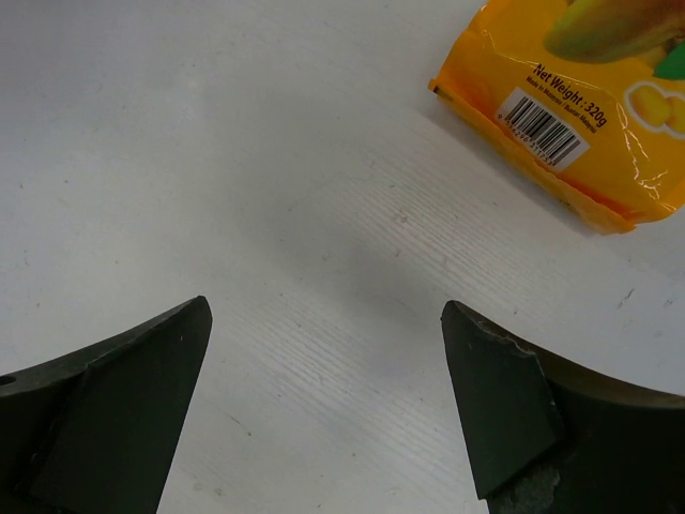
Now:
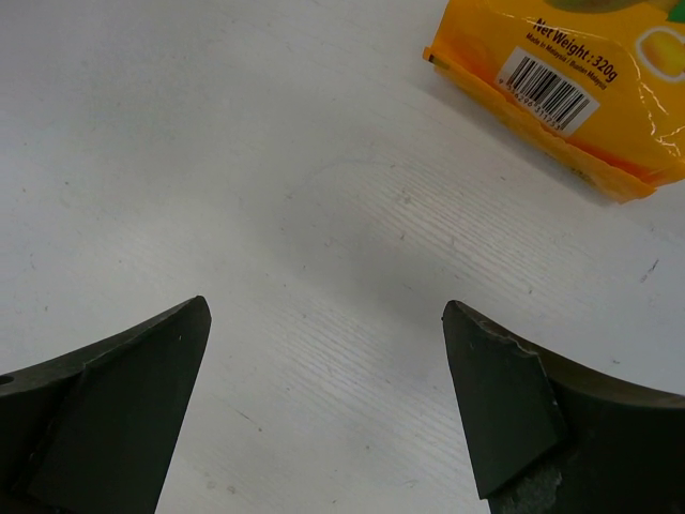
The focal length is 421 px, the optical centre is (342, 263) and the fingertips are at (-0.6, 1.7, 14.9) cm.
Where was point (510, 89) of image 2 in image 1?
[508, 124]
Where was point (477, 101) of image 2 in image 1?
[477, 131]
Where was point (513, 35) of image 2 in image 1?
[514, 77]
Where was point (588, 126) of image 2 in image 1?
[577, 165]
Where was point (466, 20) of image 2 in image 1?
[471, 59]
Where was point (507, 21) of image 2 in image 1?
[509, 64]
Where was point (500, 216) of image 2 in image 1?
[490, 240]
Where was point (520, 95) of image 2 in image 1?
[517, 131]
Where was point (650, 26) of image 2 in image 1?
[638, 80]
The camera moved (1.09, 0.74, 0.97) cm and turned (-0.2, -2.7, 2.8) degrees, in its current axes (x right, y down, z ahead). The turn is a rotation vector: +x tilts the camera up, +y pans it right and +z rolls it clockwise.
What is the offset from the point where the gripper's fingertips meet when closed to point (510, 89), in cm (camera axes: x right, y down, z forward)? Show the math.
Same point in image 1: (508, 124)
Lens distortion: small
Without the rotation = (508, 124) rotated by (0.2, 2.7, -2.8) degrees = (524, 111)
Shift in y = 111 - 89 = 22 px
Pixels from centre = 111 - 263 = -152 px
Depth = (focal length × move down - pixels from centre × move ahead) / shift = (421 × 0.74 - (-152) × 0.97) / 22 = (311.54 - (-147.44)) / 22 = 458.98 / 22 = 20.9 cm
Right of the camera = (x - centre x) × depth / focal length = (510 - 342) × 20.9 / 421 = 8.3 cm
Down from the camera = (y - centre y) × depth / focal length = (89 - 263) × 20.9 / 421 = -8.6 cm
From the fingertips = (right, down, depth) - fingertips = (8.3, -8.6, 20.9) - (-0.6, 1.7, 14.9) = (8.9, -10.3, 6.0) cm
Between the fingers? no
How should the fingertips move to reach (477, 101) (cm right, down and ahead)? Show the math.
Same point in image 1: (477, 131)
Lens distortion: small
Without the rotation = (477, 131) rotated by (0.2, 2.7, -2.8) degrees = (493, 120)
Shift in y = 120 - 101 = 19 px
Pixels from centre = 120 - 263 = -143 px
Depth = (focal length × move down - pixels from centre × move ahead) / shift = (421 × 0.74 - (-143) × 0.97) / 19 = (311.54 - (-138.71)) / 19 = 450.25 / 19 = 23.7 cm
Right of the camera = (x - centre x) × depth / focal length = (477 - 342) × 23.7 / 421 = 7.6 cm
Down from the camera = (y - centre y) × depth / focal length = (101 - 263) × 23.7 / 421 = -9.1 cm
From the fingertips = (right, down, depth) - fingertips = (7.6, -9.1, 23.7) - (-0.6, 1.7, 14.9) = (8.2, -10.8, 8.8) cm
Between the fingers? no
